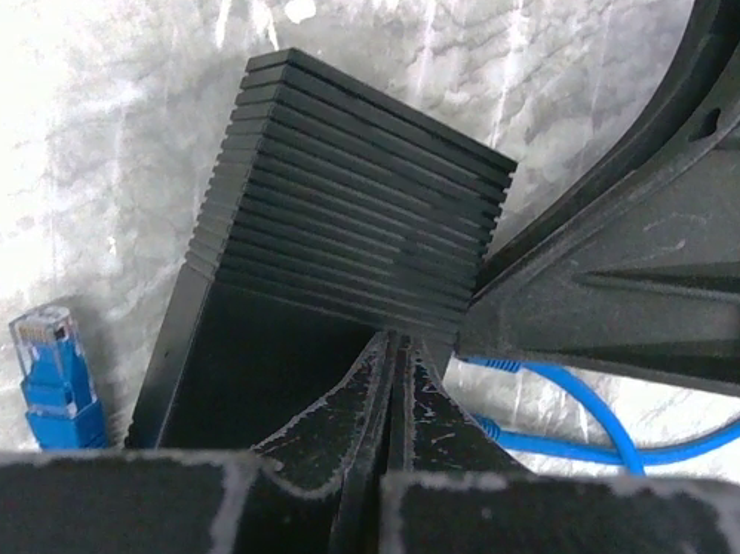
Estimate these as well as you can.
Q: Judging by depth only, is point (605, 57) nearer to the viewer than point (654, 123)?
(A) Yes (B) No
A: B
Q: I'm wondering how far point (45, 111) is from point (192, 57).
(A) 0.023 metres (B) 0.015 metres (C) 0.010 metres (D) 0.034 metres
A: D
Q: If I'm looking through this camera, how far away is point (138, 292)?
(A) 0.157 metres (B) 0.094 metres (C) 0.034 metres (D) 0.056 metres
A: A
